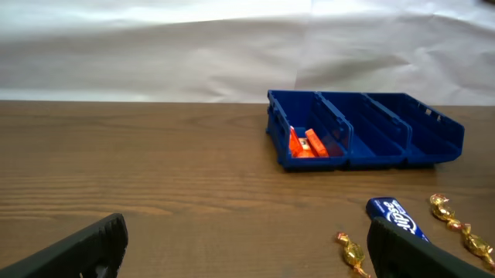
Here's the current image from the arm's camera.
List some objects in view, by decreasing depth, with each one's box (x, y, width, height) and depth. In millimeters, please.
1. blue plastic bin: [267, 90, 197, 79], 515 mm
2. orange wrapped candy: [306, 129, 23, 29], 424 mm
3. blue candy bar: [366, 197, 63, 45], 316 mm
4. gold wrapped candy: [430, 194, 65, 76], 290 mm
5. gold wrapped candy: [336, 232, 35, 46], 270 mm

